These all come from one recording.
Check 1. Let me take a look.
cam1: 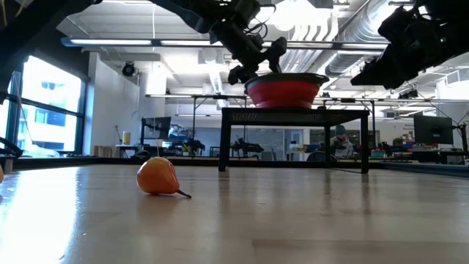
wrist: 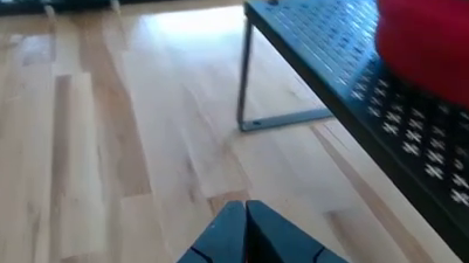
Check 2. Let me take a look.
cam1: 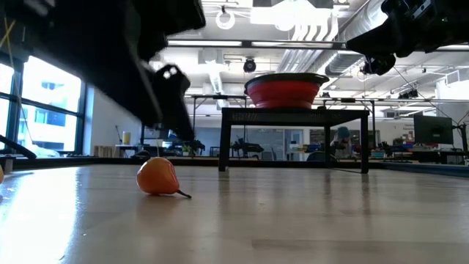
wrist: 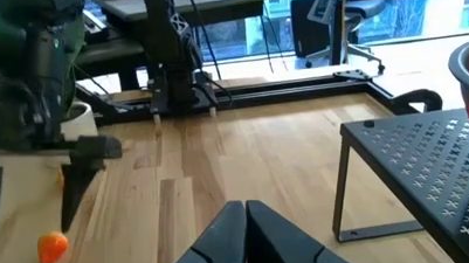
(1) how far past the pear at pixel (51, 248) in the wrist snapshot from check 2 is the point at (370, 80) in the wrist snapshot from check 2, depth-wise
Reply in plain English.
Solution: Around 0.389m deeper.
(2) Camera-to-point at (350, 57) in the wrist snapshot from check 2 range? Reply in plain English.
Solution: Somewhere near 3.523m.
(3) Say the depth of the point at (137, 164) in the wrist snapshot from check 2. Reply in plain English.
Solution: The camera is 0.583m from the point at (137, 164) in the wrist snapshot from check 2.
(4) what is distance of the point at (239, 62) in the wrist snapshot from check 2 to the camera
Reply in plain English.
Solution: Looks like 3.643m.
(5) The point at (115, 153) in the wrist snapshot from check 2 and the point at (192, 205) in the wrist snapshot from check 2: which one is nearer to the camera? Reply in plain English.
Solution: The point at (115, 153) in the wrist snapshot from check 2 is nearer.
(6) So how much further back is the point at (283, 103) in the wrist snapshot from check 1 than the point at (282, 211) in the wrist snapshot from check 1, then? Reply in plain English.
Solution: The gap is 0.127m.
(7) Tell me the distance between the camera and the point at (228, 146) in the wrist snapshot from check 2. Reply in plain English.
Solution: 0.615m, roughly.
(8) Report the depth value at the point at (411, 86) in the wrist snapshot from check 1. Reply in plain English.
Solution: Estimated at 0.228m.
